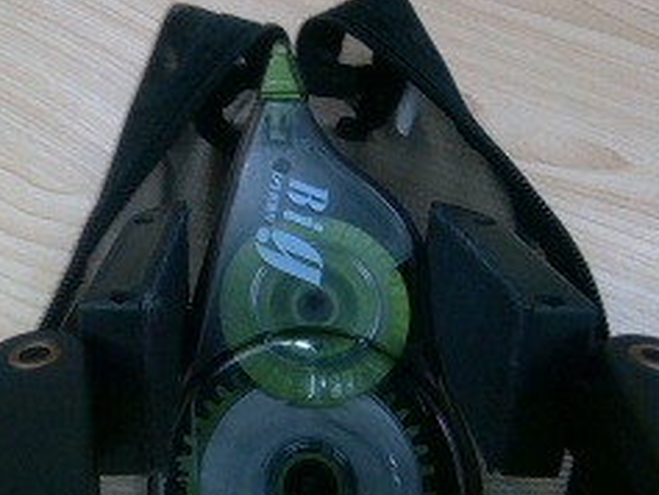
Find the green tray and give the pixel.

I don't see the green tray anywhere in the frame.

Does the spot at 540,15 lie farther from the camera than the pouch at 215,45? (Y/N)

Y.

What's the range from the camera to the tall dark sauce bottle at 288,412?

I can't answer that: there isn't a tall dark sauce bottle in the photo.

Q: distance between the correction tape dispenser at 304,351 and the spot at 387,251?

1.9 cm.

